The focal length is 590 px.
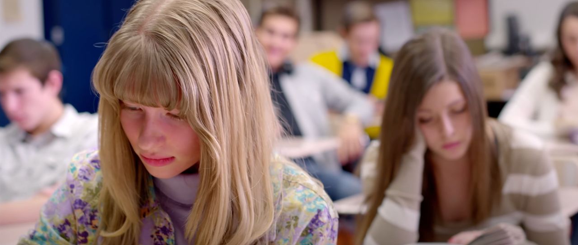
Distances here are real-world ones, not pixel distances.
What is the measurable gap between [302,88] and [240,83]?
224cm

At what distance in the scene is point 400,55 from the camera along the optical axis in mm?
1400

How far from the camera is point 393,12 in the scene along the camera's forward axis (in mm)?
5504

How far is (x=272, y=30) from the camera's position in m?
3.18

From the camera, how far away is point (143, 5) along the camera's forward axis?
0.91 metres

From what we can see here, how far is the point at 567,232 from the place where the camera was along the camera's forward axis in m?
1.39

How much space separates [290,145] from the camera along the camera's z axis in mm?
2621

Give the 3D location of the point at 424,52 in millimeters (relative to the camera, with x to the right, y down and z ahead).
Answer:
(314, -162, 1366)

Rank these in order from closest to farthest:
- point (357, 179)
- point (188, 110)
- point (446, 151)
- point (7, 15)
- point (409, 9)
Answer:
point (188, 110)
point (446, 151)
point (357, 179)
point (7, 15)
point (409, 9)

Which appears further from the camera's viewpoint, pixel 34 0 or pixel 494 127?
pixel 34 0

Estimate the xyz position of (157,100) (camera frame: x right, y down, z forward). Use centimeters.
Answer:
(-18, -3, 82)

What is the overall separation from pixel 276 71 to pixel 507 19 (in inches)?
106

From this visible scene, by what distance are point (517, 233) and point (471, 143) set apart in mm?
303

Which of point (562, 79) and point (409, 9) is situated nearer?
point (562, 79)

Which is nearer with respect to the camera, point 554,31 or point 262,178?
point 262,178

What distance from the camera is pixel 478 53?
5320mm

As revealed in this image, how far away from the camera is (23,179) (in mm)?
1727

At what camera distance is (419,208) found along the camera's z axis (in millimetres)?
1487

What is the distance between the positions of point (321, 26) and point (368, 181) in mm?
4534

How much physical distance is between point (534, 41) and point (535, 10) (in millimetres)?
263

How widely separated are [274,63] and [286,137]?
78.7 inches

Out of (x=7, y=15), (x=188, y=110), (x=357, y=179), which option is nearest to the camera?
(x=188, y=110)

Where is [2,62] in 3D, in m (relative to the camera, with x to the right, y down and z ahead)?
(-0.80, -0.17, 1.64)
